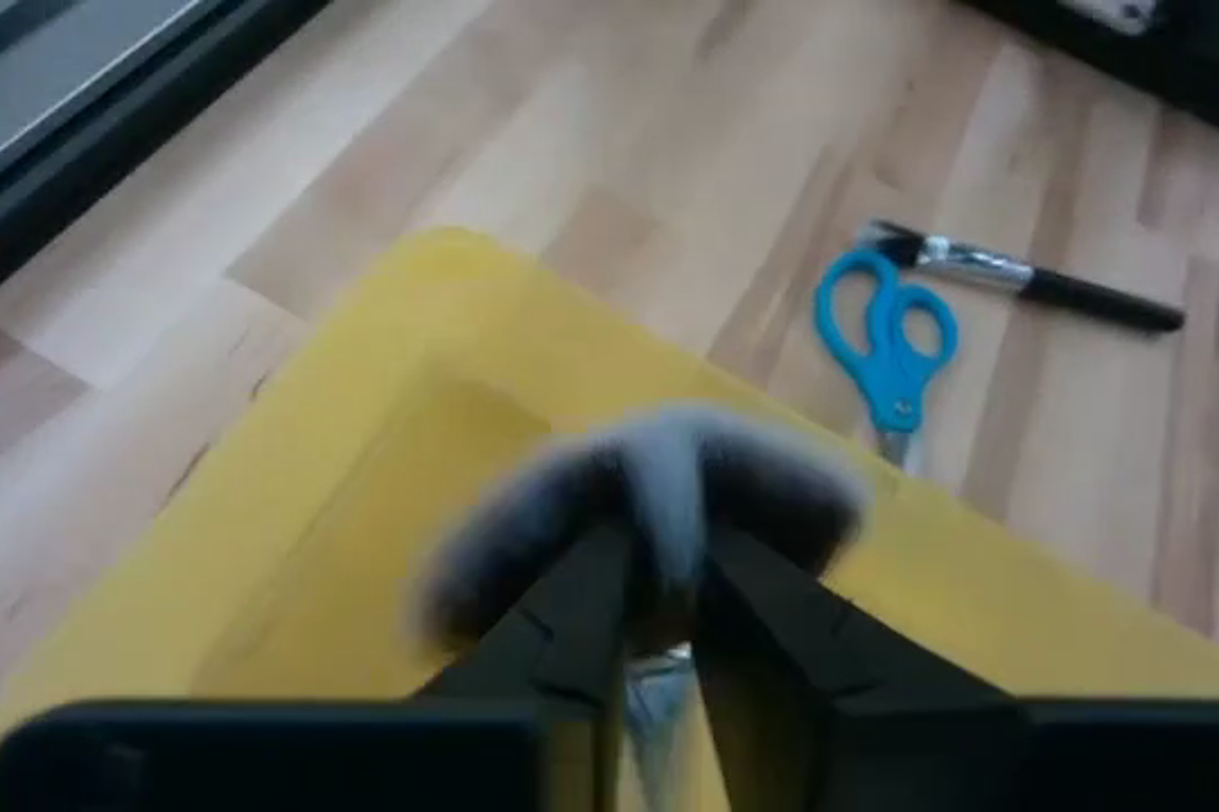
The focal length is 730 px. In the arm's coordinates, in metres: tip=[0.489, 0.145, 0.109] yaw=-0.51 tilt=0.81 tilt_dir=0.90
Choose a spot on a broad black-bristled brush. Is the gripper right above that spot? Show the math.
Broad black-bristled brush: at (926, 251)
Going straight down, the gripper lands at: (661, 540)
Gap right in the picture ≈ 0.146 m
Gap up in the picture ≈ 0.157 m
Picture right, in the arm's axes = (cos(yaw), sin(yaw)) = (cos(-0.51), sin(-0.51)) = (0.873, -0.488)
Picture up, in the arm's axes = (-sin(yaw), cos(yaw)) = (0.488, 0.873)
Move = gap right × picture right + gap up × picture up = 0.146 × (0.873, -0.488) + 0.157 × (0.488, 0.873) = (0.204, 0.066) m
New position = tip + move = (0.489, 0.145) + (0.204, 0.066) = (0.693, 0.211) m
Length of the move = √(0.204² + 0.066²) = 0.214 m
Lined up (within 0.02 m)? 0.214 ≥ 0.02, so no
